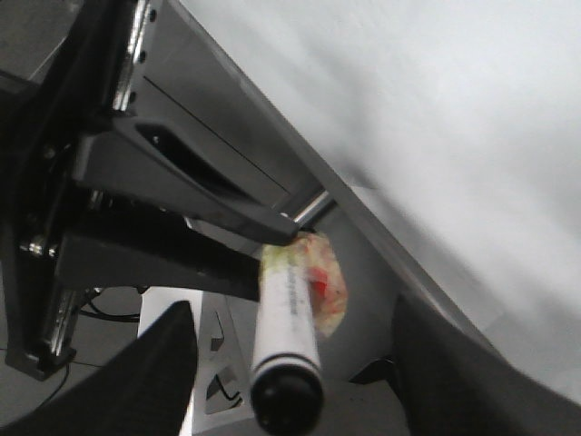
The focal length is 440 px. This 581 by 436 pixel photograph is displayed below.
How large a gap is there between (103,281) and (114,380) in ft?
0.336

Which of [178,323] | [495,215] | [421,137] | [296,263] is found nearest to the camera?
[178,323]

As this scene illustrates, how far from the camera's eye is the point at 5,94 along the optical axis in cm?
14.8

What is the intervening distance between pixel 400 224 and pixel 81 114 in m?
0.187

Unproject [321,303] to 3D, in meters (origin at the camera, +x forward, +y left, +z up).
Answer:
(0.135, -0.008, -0.029)

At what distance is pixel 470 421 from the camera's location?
0.235 ft

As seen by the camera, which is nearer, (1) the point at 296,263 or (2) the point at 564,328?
(1) the point at 296,263

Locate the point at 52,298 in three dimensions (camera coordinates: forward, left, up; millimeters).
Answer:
(174, 94, -35)

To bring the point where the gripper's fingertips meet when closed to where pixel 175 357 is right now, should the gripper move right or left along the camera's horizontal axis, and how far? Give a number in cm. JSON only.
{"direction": "left", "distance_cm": 2.6}

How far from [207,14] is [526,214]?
1.427ft

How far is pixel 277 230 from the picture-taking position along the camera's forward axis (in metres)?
0.146

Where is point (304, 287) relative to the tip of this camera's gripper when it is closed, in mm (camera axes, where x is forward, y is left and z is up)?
(9, -2, 9)

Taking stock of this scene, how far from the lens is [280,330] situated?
10.3 centimetres

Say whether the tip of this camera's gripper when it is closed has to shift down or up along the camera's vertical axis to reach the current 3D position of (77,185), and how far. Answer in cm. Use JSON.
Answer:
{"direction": "up", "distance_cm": 4.0}

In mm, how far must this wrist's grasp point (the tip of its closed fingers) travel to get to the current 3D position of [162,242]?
78

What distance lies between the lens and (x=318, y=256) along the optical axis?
5.66 inches

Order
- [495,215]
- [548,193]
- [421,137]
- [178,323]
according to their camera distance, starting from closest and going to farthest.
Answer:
1. [178,323]
2. [548,193]
3. [495,215]
4. [421,137]

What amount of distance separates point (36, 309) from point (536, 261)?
0.654ft

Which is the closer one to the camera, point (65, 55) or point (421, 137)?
point (65, 55)

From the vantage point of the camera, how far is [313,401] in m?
0.089

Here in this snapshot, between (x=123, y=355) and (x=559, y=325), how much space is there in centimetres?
17.8

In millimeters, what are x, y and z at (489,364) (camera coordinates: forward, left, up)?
(80, -35, -28)

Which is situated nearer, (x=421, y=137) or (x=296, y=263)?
(x=296, y=263)

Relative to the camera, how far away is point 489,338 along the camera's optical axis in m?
0.232

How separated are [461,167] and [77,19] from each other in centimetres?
16.4

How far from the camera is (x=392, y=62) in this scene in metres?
0.222

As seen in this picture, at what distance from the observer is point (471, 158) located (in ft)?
0.649
